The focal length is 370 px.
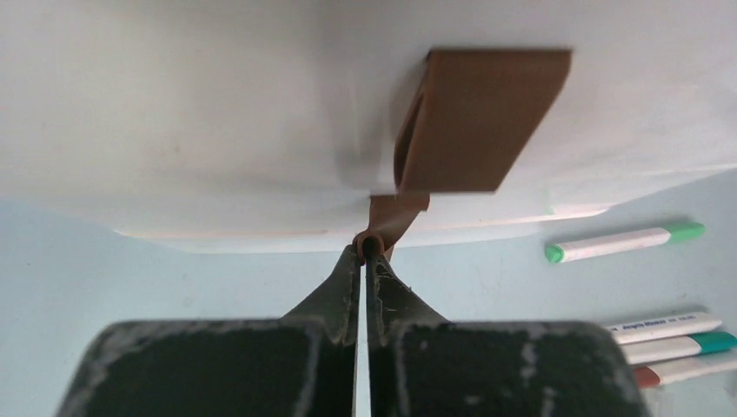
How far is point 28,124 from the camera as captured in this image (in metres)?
0.067

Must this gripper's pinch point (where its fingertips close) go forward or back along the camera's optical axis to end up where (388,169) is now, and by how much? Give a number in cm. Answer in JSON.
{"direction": "back", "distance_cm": 5.2}

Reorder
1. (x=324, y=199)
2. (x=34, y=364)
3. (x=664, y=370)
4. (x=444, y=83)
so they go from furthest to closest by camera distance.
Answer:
(x=664, y=370) → (x=34, y=364) → (x=324, y=199) → (x=444, y=83)

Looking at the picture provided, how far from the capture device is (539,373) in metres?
0.032

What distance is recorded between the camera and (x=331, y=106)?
0.065m

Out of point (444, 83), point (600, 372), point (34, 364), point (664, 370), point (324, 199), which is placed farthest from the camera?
point (664, 370)

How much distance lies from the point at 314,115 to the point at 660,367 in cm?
30.4

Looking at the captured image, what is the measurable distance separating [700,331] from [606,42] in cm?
30.7

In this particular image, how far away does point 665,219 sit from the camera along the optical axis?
0.284 metres

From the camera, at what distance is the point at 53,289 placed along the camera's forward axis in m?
0.233

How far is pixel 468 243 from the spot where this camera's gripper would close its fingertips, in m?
0.134

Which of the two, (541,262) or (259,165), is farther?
(541,262)

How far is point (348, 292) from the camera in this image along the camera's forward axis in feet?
0.317

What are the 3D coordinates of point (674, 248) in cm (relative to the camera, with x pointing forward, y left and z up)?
(28.0, -23.0, -2.9)

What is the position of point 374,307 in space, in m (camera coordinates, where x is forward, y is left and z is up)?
(0.088, -0.001, -0.023)

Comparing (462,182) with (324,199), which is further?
(324,199)

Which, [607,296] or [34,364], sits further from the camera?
[607,296]

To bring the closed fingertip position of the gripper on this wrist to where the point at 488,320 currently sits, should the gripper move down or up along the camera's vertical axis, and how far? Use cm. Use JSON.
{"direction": "down", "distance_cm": 5.7}

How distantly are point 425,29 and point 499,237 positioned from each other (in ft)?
0.765

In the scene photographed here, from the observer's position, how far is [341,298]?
9.2 centimetres

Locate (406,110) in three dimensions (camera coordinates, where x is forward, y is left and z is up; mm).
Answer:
(68, -7, 18)

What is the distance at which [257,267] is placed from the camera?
9.76 inches

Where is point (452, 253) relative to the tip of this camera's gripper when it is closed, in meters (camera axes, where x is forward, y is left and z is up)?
(0.113, -0.059, -0.013)

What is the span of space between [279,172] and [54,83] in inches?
1.87

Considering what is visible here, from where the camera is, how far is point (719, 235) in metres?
0.285

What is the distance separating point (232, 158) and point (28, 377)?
0.812 feet

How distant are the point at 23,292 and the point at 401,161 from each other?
27.9 cm
